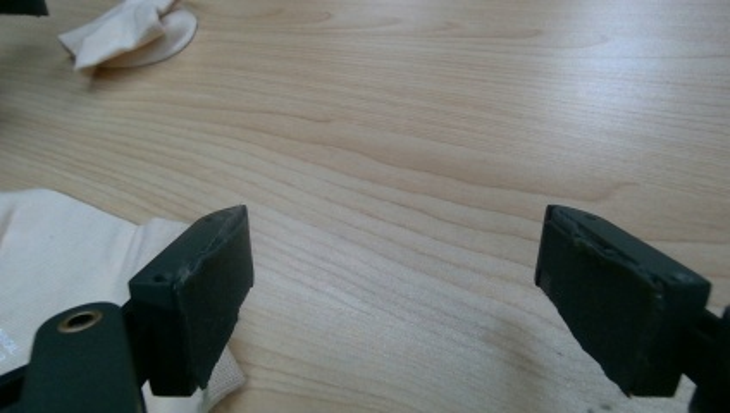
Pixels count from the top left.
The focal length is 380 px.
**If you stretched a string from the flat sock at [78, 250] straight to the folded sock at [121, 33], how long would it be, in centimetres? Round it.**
16 cm.

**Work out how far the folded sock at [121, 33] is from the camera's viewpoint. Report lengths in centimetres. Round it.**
25 cm.

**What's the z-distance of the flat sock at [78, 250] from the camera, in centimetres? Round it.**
17 cm.

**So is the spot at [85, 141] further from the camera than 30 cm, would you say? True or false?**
False.

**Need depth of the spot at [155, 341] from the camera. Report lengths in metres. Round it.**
0.07 m.

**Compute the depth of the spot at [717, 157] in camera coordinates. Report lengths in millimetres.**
145 mm.

